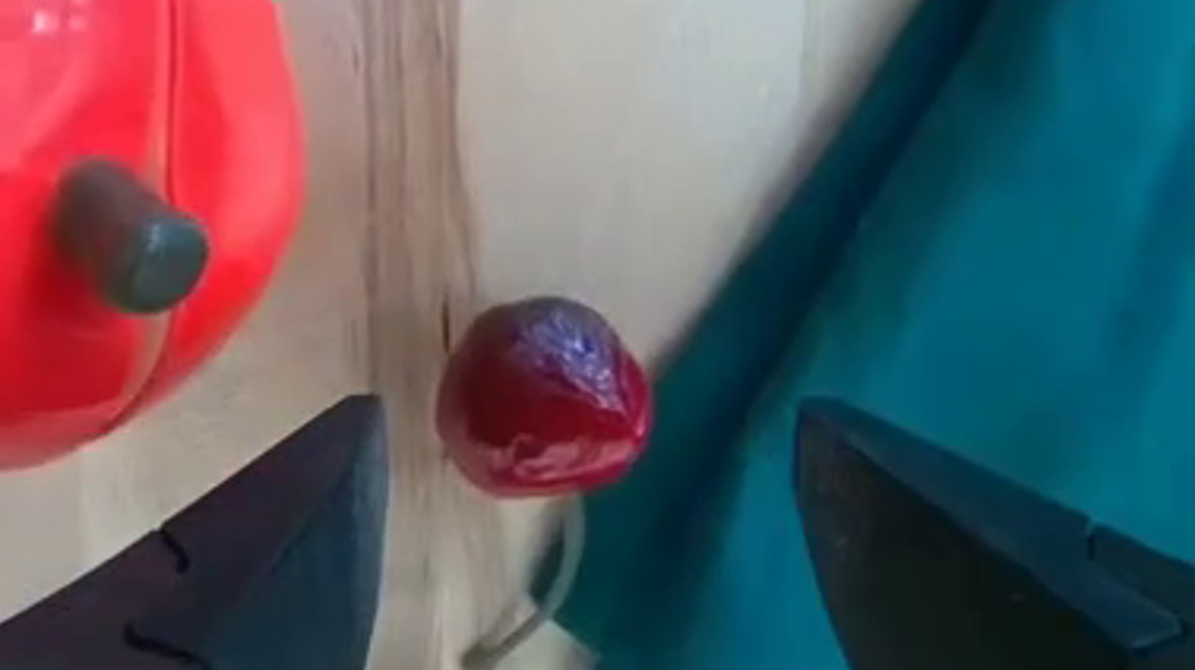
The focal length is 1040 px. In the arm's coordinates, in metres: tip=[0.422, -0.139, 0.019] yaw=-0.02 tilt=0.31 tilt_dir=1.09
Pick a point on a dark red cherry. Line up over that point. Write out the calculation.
Dark red cherry: pixel (542, 396)
Spot straight below the gripper: (613, 435)
Error right in the picture ≈ -0.007 m
Error up in the picture ≈ 0.004 m
Picture right, in the arm's axes = (cos(yaw), sin(yaw)) = (cos(-0.02), sin(-0.02)) = (1.000, -0.020)
Picture up, in the arm's axes = (-sin(yaw), cos(yaw)) = (0.020, 1.000)
Move = error right * picture right + error up * picture up = -0.007 * (1.000, -0.020) + 0.004 * (0.020, 1.000) = (-0.007, 0.004) m
New position = tip + move = (0.422, -0.139) + (-0.007, 0.004) = (0.415, -0.135) m
Length of the move = sqrt((-0.007)^2 + 0.004^2) = 0.008 m
Already lined up (within 0.02 m)? 0.008 < 0.02, so yes
